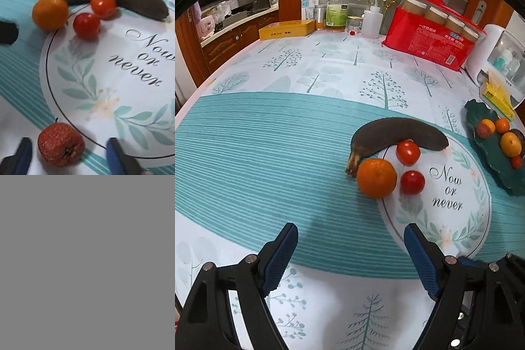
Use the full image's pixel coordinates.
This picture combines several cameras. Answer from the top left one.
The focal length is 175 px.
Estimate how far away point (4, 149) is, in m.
0.14
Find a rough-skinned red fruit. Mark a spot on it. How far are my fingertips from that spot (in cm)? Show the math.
Where the fingertips would meet: pixel (70, 143), depth ≈ 12.9 cm
Rough-skinned red fruit: pixel (60, 148), depth ≈ 10.5 cm
Forward = object depth - fingertip depth = 10.5 - 12.9 = -2.4 cm
Right of the fingertips ≈ -0.6 cm
Down from the fingertips ≈ -0.4 cm
Total distance = sqrt(forward^2 + right^2 + down^2) = sqrt((-2.4)^2 + (-0.6)^2 + (-0.4)^2) = 2.5 cm
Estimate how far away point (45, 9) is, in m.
0.16
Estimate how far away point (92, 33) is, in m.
0.16
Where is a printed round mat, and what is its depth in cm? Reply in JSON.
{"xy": [134, 82], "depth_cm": 14.5}
